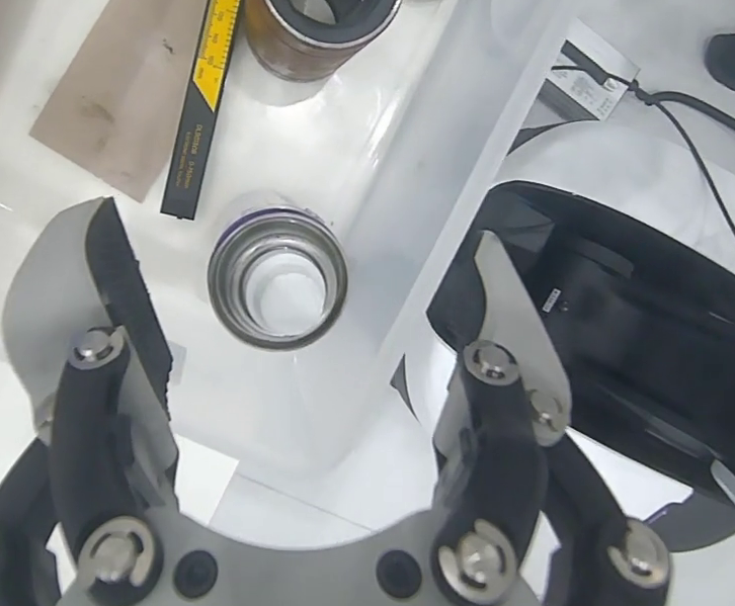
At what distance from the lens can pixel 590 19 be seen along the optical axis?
987 millimetres

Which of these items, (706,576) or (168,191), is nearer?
(168,191)

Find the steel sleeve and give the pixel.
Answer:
(277, 280)

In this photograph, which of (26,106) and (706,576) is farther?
(706,576)

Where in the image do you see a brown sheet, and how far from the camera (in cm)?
(113,81), 19.4 cm

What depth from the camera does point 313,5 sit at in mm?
208

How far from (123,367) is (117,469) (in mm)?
19

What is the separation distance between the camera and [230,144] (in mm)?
216

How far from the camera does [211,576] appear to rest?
6.5cm

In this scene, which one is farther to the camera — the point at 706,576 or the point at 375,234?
the point at 706,576

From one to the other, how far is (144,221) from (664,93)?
1198mm

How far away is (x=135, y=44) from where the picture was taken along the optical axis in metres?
0.19

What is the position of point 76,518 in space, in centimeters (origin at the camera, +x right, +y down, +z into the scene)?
(-4.1, 3.1, 6.7)

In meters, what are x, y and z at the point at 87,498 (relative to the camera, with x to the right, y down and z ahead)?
(-0.041, 0.029, 0.069)

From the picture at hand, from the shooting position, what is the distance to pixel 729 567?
1.38m

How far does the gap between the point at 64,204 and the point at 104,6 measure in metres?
0.09

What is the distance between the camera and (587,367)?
2.707 feet

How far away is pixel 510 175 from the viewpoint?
737 mm

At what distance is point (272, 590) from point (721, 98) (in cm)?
139.8
